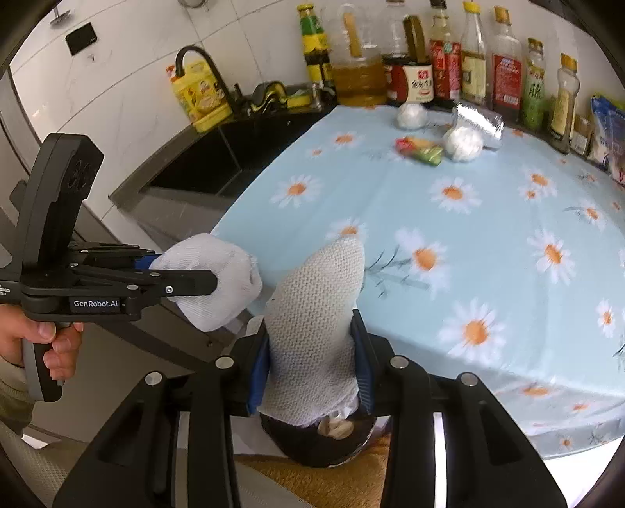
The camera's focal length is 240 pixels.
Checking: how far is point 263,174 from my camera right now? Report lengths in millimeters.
327mm

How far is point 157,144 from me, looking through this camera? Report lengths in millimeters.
550mm

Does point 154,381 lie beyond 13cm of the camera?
No

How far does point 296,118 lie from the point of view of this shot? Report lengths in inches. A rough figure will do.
19in

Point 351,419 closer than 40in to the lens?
Yes

